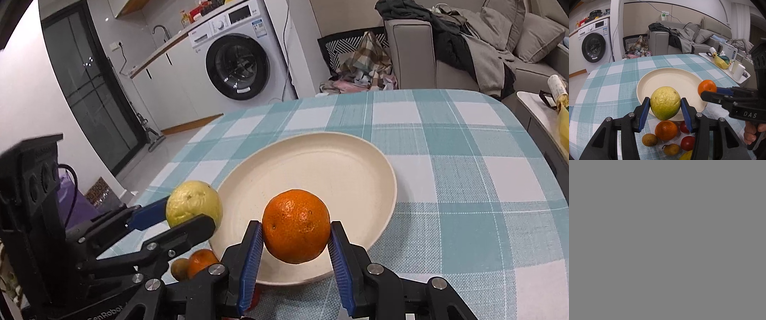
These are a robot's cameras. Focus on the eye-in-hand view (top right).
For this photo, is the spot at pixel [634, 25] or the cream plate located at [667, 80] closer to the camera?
The cream plate located at [667, 80], I think.
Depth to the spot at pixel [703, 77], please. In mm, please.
The camera is 307mm from the spot at pixel [703, 77].
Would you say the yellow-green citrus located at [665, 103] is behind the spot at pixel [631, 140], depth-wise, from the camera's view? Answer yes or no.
yes
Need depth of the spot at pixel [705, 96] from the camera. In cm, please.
Looks like 13.2cm.
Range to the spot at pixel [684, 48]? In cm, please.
Maybe 109.7cm.
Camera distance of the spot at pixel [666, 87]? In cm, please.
The camera is 11.7cm from the spot at pixel [666, 87].
